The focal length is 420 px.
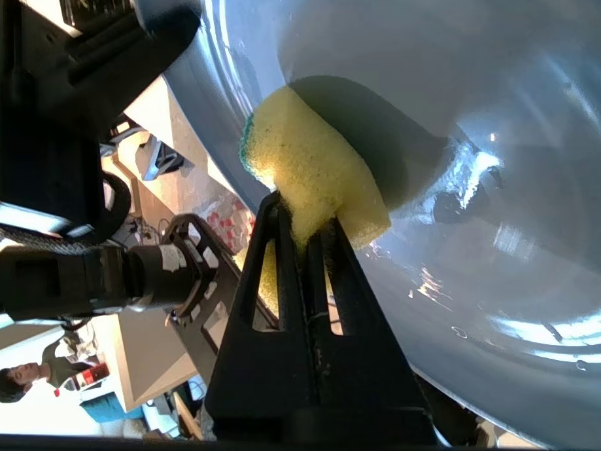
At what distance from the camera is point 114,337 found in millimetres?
1481

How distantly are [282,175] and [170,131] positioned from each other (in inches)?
16.72

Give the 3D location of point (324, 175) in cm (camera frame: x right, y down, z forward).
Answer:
(0.6, -1.4, 11.8)

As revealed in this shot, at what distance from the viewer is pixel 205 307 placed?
1.854ft

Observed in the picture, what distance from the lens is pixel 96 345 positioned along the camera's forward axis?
166.8 cm

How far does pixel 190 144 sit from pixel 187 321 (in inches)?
10.08

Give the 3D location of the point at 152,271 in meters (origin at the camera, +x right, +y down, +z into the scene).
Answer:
(-0.184, 0.057, 0.506)

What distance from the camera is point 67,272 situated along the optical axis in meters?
0.425

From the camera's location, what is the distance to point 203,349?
56.2 centimetres

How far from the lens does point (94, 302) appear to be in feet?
1.453

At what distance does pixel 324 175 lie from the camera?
11.8 cm

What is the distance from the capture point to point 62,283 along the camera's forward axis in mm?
420

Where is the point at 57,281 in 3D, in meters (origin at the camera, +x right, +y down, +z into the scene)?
(-0.258, 0.060, 0.419)

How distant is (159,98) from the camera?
503 millimetres
